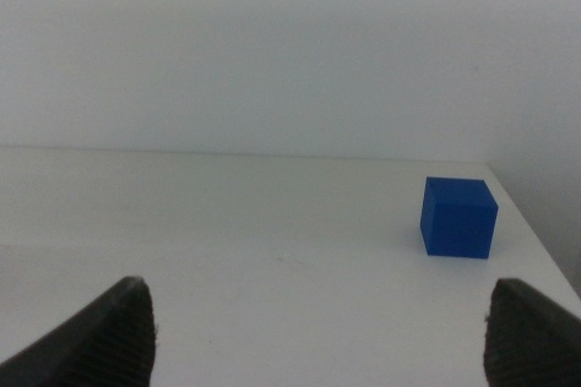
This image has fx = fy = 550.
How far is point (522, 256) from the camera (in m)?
0.490
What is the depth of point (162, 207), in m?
0.549
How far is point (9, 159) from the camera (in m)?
0.641
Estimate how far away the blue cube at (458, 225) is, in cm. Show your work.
Real size ≈ 7.1 cm
Edge pixels: (456, 256), (462, 179)
Size in pixels = sqrt((462 - 456)^2 + (256 - 179)^2) = 77 px
Distance from the camera = focal length * real size / size in pixels = 550 * 7.1 / 77 = 50.7 cm
